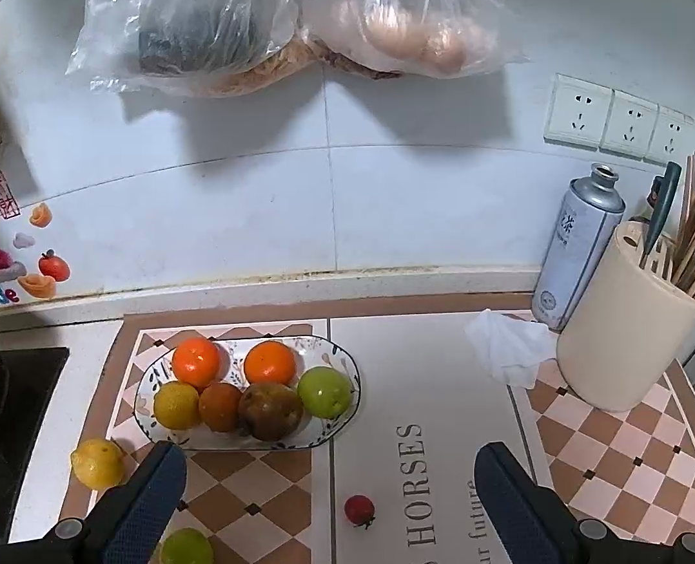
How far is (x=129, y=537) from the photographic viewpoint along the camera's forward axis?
0.065 m

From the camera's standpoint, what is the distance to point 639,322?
0.346m

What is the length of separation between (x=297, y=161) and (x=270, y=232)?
0.109 m

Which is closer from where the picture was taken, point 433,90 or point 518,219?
point 433,90

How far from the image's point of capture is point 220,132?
41.6cm

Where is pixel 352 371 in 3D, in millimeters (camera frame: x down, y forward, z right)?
(104, 458, 6)

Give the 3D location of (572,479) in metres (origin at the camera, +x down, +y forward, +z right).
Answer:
(0.215, 0.360, 0.263)

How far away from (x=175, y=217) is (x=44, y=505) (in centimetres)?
41.7

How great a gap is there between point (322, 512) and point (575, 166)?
52.6cm

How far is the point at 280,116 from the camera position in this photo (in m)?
0.411

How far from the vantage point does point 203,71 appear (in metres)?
0.282

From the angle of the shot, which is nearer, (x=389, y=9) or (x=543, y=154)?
(x=389, y=9)

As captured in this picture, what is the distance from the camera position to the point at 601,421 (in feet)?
1.356

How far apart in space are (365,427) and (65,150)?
506 mm

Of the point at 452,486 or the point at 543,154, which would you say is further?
the point at 543,154

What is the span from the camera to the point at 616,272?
0.364 meters

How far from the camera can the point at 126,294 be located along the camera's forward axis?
552 millimetres

